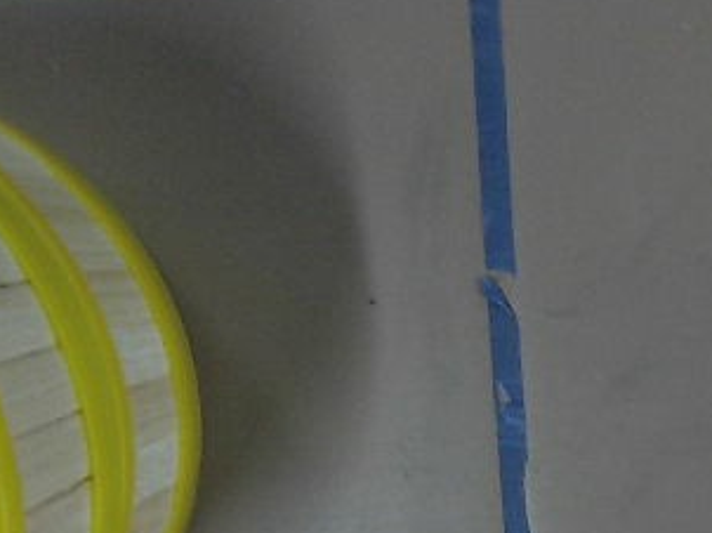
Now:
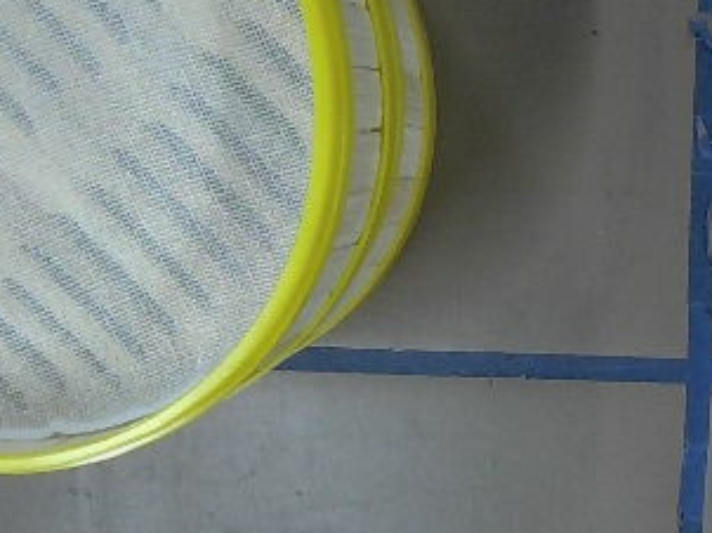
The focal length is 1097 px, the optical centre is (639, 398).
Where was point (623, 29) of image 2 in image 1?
[402, 293]
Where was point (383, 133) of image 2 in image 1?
[94, 480]
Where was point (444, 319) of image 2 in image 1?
out of view
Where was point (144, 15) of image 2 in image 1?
out of view
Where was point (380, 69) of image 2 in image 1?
[81, 411]
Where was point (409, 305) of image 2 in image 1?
out of view
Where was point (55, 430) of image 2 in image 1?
out of view
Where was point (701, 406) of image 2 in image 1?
out of view
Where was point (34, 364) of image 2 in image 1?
out of view
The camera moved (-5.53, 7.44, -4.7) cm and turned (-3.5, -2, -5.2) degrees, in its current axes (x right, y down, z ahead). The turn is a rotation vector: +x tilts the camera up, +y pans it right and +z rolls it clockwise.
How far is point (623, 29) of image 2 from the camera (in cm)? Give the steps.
Match in image 1: (402, 293)
Lens distortion: small
Without the rotation = (402, 293) rotated by (3.5, 2, 5.2) degrees = (453, 206)
Parallax in y = 206 − 29 = 177 px
Pixels from centre = 206 − 398 = -192 px
Depth = (focal length × move down − pixels from centre × move ahead) ÷ parallax = (1097 × 7.44 − (-192) × (-4.7)) ÷ 177 = (8161.68 − 902.4) ÷ 177 = 7259.28 ÷ 177 = 41.0 cm
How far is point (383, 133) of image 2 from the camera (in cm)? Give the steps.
Match in image 1: (94, 480)
Lens distortion: small
Without the rotation = (94, 480) rotated by (3.5, 2, 5.2) degrees = (140, 365)
Parallax in x = 140 − 383 = -243 px
Pixels from centre = 140 − 639 = -499 px
Depth = (focal length × move right − pixels from centre × move ahead) ÷ parallax = (1097 × (-5.53) − (-499) × (-4.7)) ÷ (-243) = (-6066.41 − 2345.3) ÷ (-243) = -8411.71 ÷ (-243) = 34.6 cm
